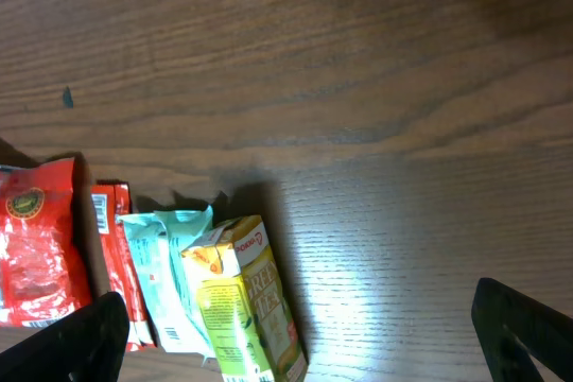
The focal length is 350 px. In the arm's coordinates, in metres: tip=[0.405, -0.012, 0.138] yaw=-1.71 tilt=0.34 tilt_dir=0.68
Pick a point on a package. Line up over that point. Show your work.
Package: at (23, 265)
Spot straight below the gripper: (347, 199)
Error right in the picture ~ -0.257 m
Error up in the picture ~ -0.064 m
Picture right, in the arm's axes = (cos(yaw), sin(yaw)) = (cos(-1.71), sin(-1.71)) = (-0.139, -0.990)
Picture up, in the arm's axes = (-sin(yaw), cos(yaw)) = (0.990, -0.139)
Move = error right * picture right + error up * picture up = -0.257 * (-0.139, -0.990) + (-0.064) * (0.990, -0.139) = (-0.028, 0.263) m
New position = tip + move = (0.405, -0.012) + (-0.028, 0.263) = (0.377, 0.251) m
Distance to move = sqrt((-0.028)**2 + 0.263**2) = 0.264 m
Lined up already (within 0.02 m)? 0.264 >= 0.02, so no
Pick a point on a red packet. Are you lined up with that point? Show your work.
Red packet: at (108, 195)
Spot straight below the gripper: (347, 199)
Error right in the picture ~ -0.193 m
Error up in the picture ~ -0.008 m
Picture right, in the arm's axes = (cos(yaw), sin(yaw)) = (cos(-1.71), sin(-1.71)) = (-0.139, -0.990)
Picture up, in the arm's axes = (-sin(yaw), cos(yaw)) = (0.990, -0.139)
Move = error right * picture right + error up * picture up = -0.193 * (-0.139, -0.990) + (-0.008) * (0.990, -0.139) = (0.019, 0.192) m
New position = tip + move = (0.405, -0.012) + (0.019, 0.192) = (0.424, 0.180) m
Distance to move = sqrt(0.019**2 + 0.192**2) = 0.193 m
Lined up (within 0.02 m)? 0.193 >= 0.02, so no
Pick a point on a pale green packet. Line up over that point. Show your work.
Pale green packet: at (181, 332)
Spot straight below the gripper: (347, 199)
Error right in the picture ~ -0.123 m
Error up in the picture ~ -0.111 m
Picture right, in the arm's axes = (cos(yaw), sin(yaw)) = (cos(-1.71), sin(-1.71)) = (-0.139, -0.990)
Picture up, in the arm's axes = (-sin(yaw), cos(yaw)) = (0.990, -0.139)
Move = error right * picture right + error up * picture up = -0.123 * (-0.139, -0.990) + (-0.111) * (0.990, -0.139) = (-0.093, 0.137) m
New position = tip + move = (0.405, -0.012) + (-0.093, 0.137) = (0.312, 0.125) m
Distance to move = sqrt((-0.093)**2 + 0.137**2) = 0.166 m
Lined up already (within 0.02 m)? 0.166 >= 0.02, so no
